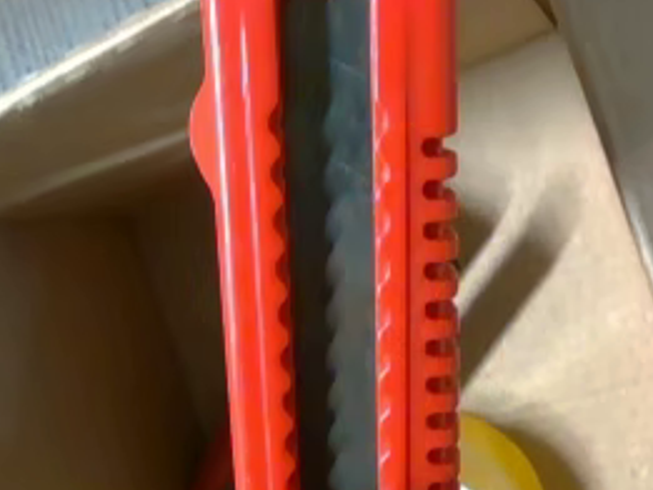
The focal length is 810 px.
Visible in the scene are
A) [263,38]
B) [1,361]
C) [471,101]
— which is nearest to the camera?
[263,38]

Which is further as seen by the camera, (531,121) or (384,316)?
(531,121)

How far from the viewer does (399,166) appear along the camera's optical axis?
0.226 ft

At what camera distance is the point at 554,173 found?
0.636 ft

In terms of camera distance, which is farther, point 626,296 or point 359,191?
point 626,296

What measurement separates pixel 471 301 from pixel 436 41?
0.464 ft

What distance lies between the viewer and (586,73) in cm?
9.6

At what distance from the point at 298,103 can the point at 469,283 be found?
13.9 cm

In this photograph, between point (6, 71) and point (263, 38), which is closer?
point (263, 38)

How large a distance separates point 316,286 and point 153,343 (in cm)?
16.6

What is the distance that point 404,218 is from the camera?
0.070 meters

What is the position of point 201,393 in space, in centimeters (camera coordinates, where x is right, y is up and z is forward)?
(-3.6, -4.3, 23.4)

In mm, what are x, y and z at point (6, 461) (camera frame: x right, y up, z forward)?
(-69, -47, 173)

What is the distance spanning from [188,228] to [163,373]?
4.2 cm

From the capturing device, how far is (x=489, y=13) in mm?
159

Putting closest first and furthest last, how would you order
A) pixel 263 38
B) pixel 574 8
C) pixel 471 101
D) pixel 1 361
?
1. pixel 263 38
2. pixel 574 8
3. pixel 1 361
4. pixel 471 101

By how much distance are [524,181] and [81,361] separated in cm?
11.8

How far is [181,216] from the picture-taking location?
0.761 feet

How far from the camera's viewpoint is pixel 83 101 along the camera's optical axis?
0.133 meters

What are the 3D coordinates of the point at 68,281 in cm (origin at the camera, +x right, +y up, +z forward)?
(-6.5, -0.9, 20.7)

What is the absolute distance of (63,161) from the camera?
161mm

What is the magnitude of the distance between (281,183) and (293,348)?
1.5 cm

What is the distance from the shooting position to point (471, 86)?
20.0cm
